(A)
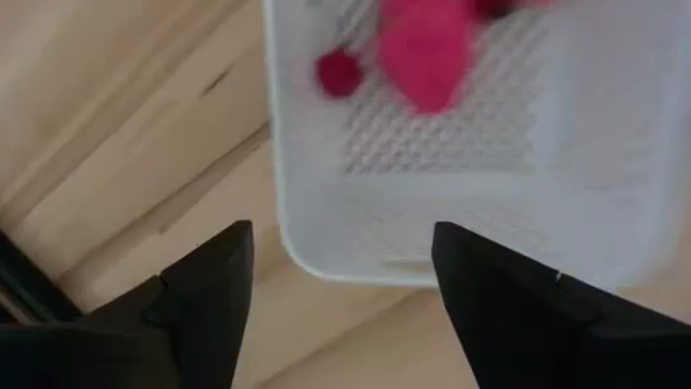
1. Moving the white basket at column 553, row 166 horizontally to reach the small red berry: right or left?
left
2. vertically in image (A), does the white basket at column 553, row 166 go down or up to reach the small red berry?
up
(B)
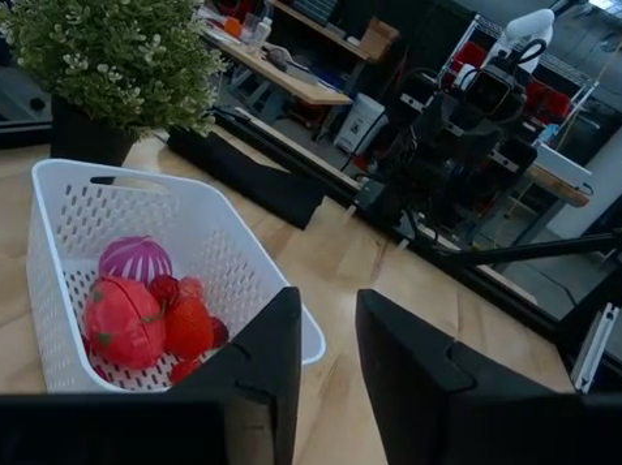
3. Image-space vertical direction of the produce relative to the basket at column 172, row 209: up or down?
down
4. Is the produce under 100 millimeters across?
Yes
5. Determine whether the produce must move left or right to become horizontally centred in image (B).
right
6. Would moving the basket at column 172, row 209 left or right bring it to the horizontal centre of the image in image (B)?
right
